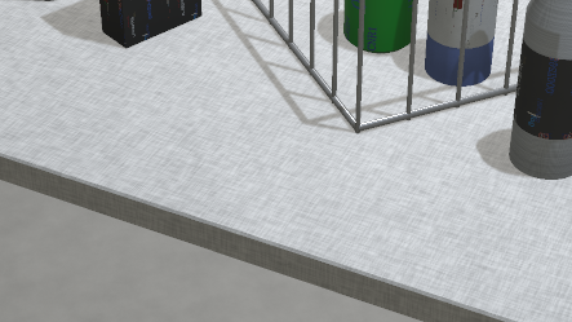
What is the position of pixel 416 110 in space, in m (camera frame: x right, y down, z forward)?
(0.112, -0.043, 1.116)

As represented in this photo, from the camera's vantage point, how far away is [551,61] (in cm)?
98.6

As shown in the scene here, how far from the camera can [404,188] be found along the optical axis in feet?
3.425

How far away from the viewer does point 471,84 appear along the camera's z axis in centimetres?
115.9

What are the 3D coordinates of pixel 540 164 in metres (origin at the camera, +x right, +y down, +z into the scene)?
(0.204, 0.003, 1.045)

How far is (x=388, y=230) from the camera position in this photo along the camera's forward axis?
100.3 cm

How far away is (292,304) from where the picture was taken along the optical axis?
6.850ft

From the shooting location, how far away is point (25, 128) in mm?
1109

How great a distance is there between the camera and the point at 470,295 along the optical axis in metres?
0.946

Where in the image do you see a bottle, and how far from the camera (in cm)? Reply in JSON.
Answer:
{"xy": [561, 51], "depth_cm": 97.8}

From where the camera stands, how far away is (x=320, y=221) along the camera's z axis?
101.1 centimetres
